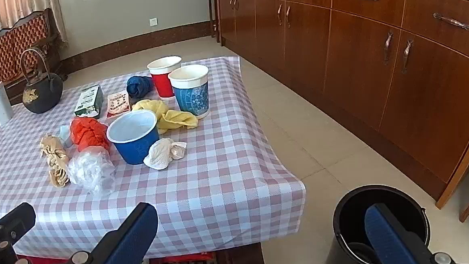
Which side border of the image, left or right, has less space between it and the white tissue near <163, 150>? Left.
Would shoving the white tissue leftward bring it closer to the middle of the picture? No.
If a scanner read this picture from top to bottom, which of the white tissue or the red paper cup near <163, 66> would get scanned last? The white tissue.
